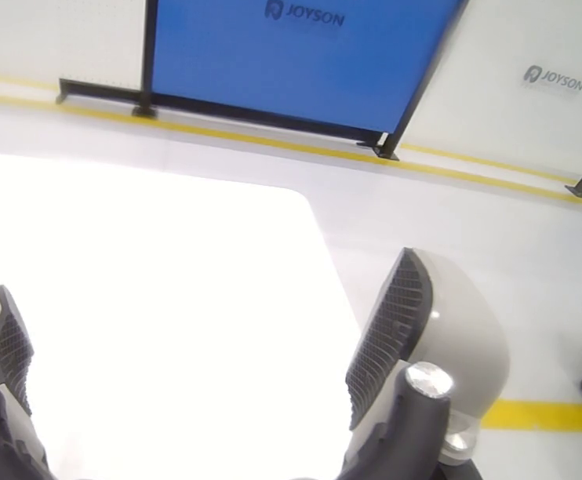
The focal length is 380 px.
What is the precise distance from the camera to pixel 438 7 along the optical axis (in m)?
1.990

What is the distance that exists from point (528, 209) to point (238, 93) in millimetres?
1752

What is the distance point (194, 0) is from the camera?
1.753 metres

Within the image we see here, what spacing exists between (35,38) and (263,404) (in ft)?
7.236

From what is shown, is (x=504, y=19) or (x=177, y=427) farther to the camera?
(x=504, y=19)

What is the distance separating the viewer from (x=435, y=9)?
1.995 meters

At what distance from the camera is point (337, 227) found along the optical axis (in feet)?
5.676

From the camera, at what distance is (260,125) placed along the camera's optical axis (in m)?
2.216

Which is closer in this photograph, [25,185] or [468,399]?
[468,399]

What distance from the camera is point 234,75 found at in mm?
2003

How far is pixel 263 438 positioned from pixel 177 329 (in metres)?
0.118

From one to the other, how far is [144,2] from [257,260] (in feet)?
6.046

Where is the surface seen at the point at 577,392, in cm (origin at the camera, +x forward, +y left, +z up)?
(142.0, -97.6, -52.3)

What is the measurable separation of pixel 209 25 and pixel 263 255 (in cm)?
178.5

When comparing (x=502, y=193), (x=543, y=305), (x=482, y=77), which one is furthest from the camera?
(x=502, y=193)

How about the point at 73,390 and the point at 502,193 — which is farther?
the point at 502,193

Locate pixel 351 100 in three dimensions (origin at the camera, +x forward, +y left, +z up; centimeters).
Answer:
(220.6, -32.2, 75.6)

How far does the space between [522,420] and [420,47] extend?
1.732 m

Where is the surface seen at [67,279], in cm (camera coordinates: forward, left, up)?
(32.6, 21.3, -3.7)

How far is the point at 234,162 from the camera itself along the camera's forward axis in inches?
74.10

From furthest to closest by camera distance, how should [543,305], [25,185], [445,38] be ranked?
[445,38], [543,305], [25,185]

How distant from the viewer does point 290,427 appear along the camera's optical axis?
0.292 meters

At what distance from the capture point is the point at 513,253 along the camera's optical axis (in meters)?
1.989
